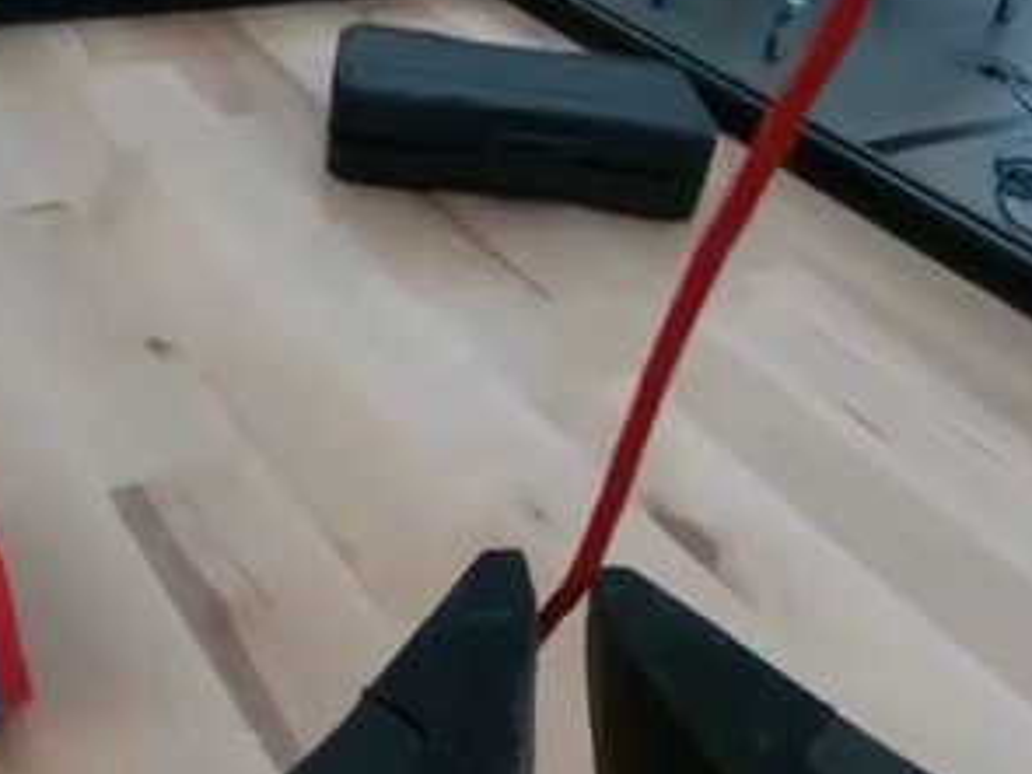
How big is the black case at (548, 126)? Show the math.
Real span ≈ 15.2 cm
Edge pixels: (334, 100), (713, 147)
Span in the image = √((713 - 334)² + (147 - 100)²) = 382 px
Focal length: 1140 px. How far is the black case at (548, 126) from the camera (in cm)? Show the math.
Distance from the camera = focal length × real span / span in the image = 1140 × 15.2 / 382 = 45.4 cm
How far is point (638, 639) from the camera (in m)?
0.087
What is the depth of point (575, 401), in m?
0.364
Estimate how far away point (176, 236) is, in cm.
40.8
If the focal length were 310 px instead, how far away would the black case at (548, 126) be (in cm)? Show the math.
Distance from the camera = focal length × real span / span in the image = 310 × 15.2 / 382 = 12.3 cm
